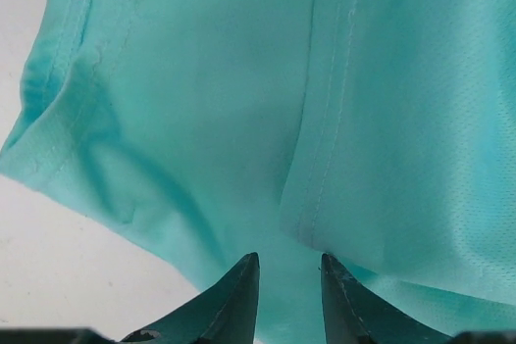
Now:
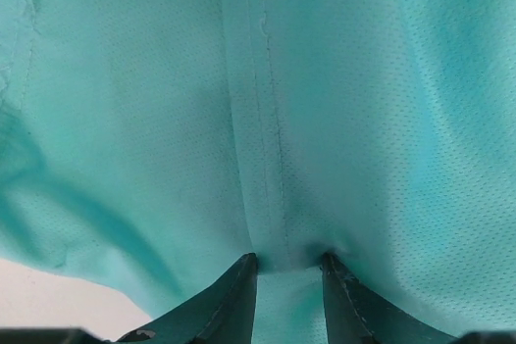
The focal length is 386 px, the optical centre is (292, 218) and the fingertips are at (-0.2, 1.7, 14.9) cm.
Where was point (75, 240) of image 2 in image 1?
[143, 200]
